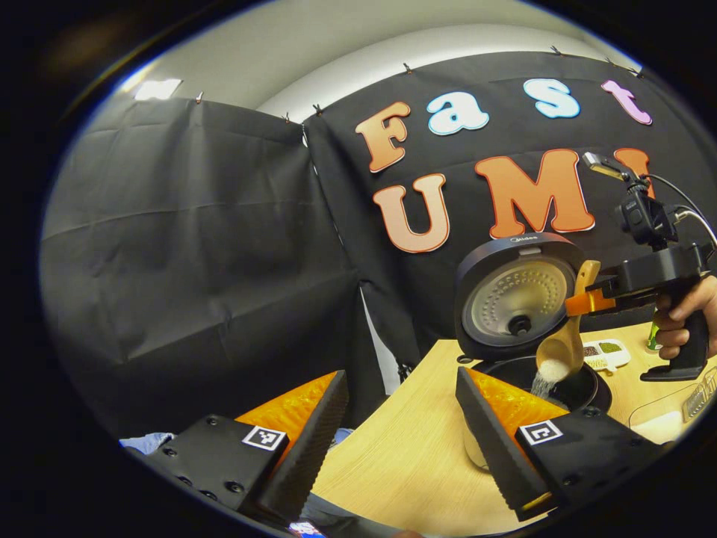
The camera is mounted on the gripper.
> distance from camera to the spot at pixel <373, 207>? I need it in m.
It's roughly 1.023 m from the lens.
> What depth would a depth sensor at the camera report for the spot at pixel <268, 194>? I need it in m.
The spot at pixel <268, 194> sits about 0.819 m away.
> whether the spot at pixel <428, 169> is farther from the viewer than the spot at pixel <357, 172>
Nope
> Please verify whether the lens is less than 1.7 m from the spot at pixel <465, 182>.
Yep
> How far would I have to move to get from the spot at pixel <268, 194> to the spot at pixel <465, 182> in a straight line? I need it in m.
Straight line: 0.711 m.
